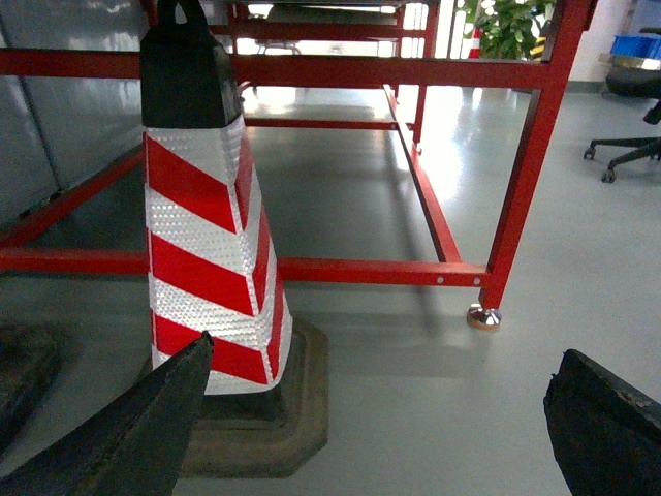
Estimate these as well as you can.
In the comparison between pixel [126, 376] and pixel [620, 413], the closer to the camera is pixel [620, 413].
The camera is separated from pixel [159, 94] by 48.2 centimeters.
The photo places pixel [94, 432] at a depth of 6.6 centimeters.
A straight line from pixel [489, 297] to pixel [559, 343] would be 18.5 centimeters long.
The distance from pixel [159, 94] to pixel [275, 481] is 57.3 centimeters.
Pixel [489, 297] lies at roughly 92.3 centimeters from the camera.
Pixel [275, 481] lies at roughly 63.9 centimeters from the camera.
